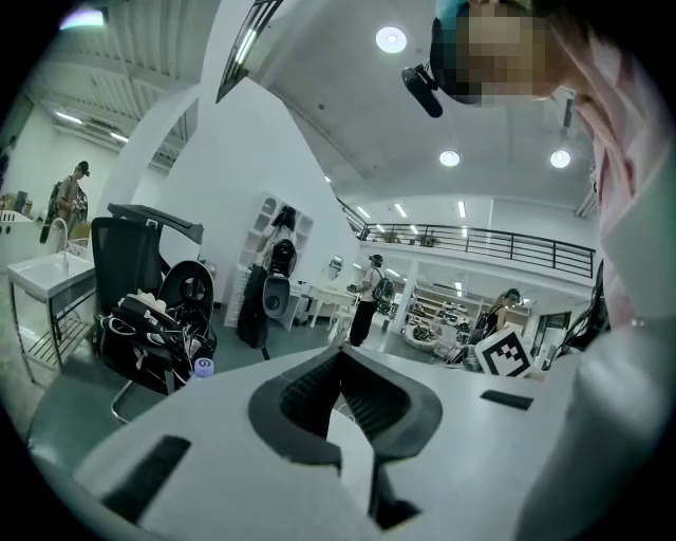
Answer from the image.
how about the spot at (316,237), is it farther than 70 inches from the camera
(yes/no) Yes
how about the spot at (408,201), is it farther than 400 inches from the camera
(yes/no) No
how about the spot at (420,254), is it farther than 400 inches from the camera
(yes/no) No
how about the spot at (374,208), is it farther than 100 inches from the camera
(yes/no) Yes
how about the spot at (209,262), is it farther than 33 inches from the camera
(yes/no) Yes
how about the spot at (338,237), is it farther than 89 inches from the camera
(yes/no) Yes
